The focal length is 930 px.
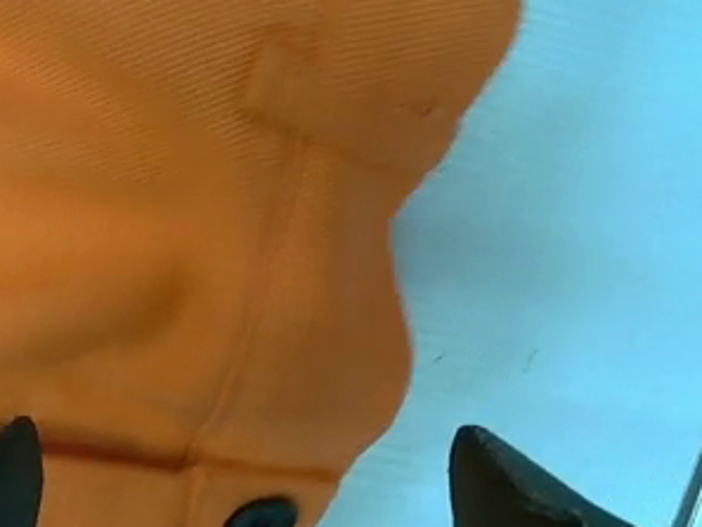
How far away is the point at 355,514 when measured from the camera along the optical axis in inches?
10.07

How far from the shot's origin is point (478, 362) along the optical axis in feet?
0.819

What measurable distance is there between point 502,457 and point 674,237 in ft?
0.453

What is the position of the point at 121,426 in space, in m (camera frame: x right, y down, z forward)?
(-0.051, 0.036, 0.201)

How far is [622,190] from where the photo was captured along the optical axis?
243 mm

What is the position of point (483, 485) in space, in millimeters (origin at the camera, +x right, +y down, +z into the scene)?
(18, 30, 126)

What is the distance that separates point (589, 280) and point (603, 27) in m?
0.063

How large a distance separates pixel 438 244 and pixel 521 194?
0.024 m

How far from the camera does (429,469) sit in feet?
0.835

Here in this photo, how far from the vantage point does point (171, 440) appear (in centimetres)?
20.1

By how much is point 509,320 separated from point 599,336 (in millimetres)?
25

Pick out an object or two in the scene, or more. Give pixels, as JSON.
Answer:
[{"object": "dark button", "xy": [258, 523]}]

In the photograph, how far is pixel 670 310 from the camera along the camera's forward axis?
250 millimetres

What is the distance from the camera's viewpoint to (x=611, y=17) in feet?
0.769

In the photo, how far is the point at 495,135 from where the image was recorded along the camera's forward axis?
23.8cm
